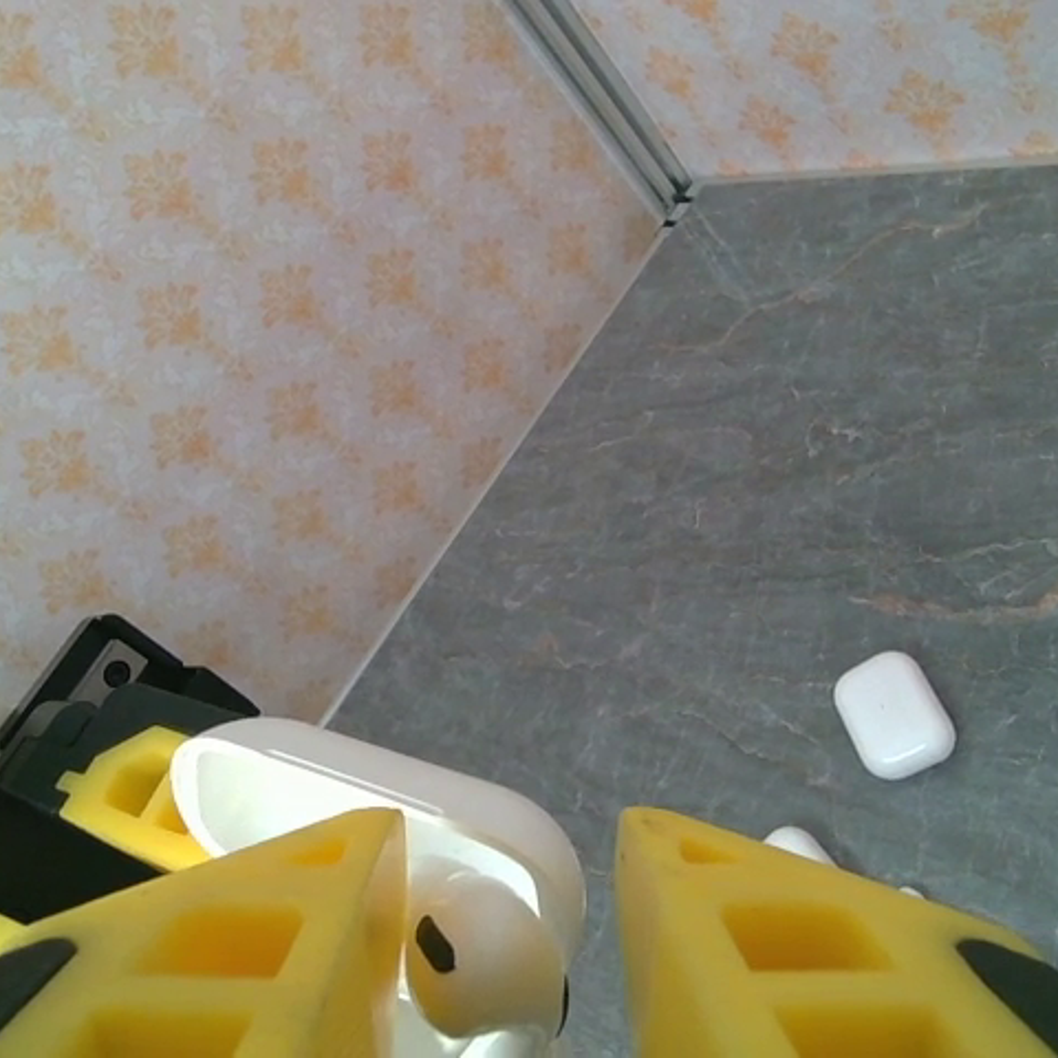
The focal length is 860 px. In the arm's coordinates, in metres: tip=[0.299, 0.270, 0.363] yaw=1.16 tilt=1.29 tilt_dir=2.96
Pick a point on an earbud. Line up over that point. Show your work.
Earbud: pixel (479, 962)
Spot straight below the gripper: (537, 858)
Gap right in the image ~ -0.005 m
Gap up in the image ~ -0.011 m
Image right, in the arm's axes = (cos(yaw), sin(yaw)) = (cos(1.16), sin(1.16)) = (0.399, 0.917)
Image up, in the arm's axes = (-sin(yaw), cos(yaw)) = (-0.917, 0.399)
Move = gap right * image right + gap up * image up = -0.005 * (0.399, 0.917) + (-0.011) * (-0.917, 0.399) = (0.008, -0.009) m
Goal = tip + move = (0.299, 0.270) + (0.008, -0.009) = (0.307, 0.261) m
Length of the move = sqrt(0.008**2 + (-0.009)**2) = 0.012 m
Lined up already (within 0.02 m)? 0.012 < 0.02, so yes
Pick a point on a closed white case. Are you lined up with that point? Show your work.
Closed white case: pixel (893, 715)
Spot straight below the gripper: (537, 858)
Gap right in the image ~ -0.027 m (as if seen from straight overhead; perspective puts the point's pixel right of the landing spot)
Gap up in the image ~ 0.173 m
Image right, in the arm's axes = (cos(yaw), sin(yaw)) = (cos(1.16), sin(1.16)) = (0.399, 0.917)
Image up, in the arm's axes = (-sin(yaw), cos(yaw)) = (-0.917, 0.399)
Move = gap right * image right + gap up * image up = -0.027 * (0.399, 0.917) + 0.173 * (-0.917, 0.399) = (-0.169, 0.044) m
Goal = tip + move = (0.299, 0.270) + (-0.169, 0.044) = (0.130, 0.314) m
Length of the move = sqrt((-0.169)**2 + 0.044**2) = 0.175 m
Lined up (within 0.02 m)? 0.175 >= 0.02, so no
